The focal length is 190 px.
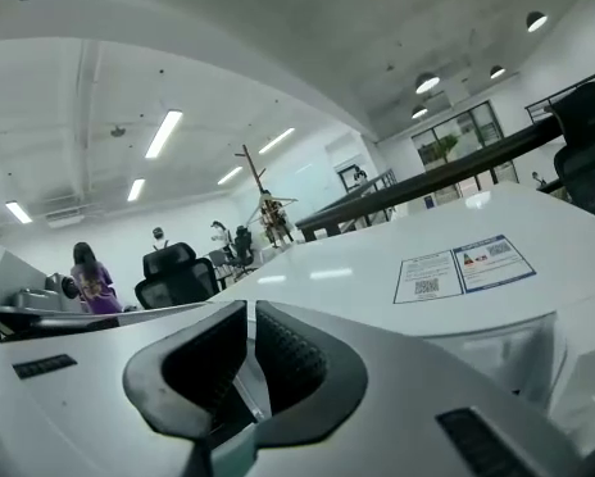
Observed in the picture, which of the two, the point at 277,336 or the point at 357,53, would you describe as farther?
the point at 357,53

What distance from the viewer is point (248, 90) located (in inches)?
108.67

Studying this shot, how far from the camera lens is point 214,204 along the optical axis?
489.8cm

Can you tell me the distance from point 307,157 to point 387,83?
2.583m

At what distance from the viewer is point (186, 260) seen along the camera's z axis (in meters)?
1.031

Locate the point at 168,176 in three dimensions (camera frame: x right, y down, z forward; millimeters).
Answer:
(-3209, -1495, 3966)

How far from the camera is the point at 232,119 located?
3316mm

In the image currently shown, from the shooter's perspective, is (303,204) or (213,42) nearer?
(213,42)

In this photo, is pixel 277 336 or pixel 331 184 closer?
pixel 277 336

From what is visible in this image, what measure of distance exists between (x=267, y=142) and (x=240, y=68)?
398.9cm

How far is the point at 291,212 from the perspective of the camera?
15.881 ft

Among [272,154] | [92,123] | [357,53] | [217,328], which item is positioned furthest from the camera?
[272,154]

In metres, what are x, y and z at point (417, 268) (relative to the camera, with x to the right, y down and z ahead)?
(0.105, 0.029, 0.165)

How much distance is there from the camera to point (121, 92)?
146.1 centimetres

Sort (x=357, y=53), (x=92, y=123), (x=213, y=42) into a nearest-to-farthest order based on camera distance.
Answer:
(x=213, y=42) < (x=92, y=123) < (x=357, y=53)

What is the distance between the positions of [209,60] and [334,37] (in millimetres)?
2185

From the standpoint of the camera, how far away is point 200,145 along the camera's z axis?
11.714 feet

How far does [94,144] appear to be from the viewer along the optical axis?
186.8cm

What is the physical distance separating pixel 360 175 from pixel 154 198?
5.256m

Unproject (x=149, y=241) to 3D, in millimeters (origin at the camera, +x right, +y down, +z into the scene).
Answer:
(-3450, 201, 3760)

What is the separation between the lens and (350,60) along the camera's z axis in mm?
2387

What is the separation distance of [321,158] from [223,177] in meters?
2.702

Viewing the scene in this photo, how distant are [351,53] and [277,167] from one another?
3.253m
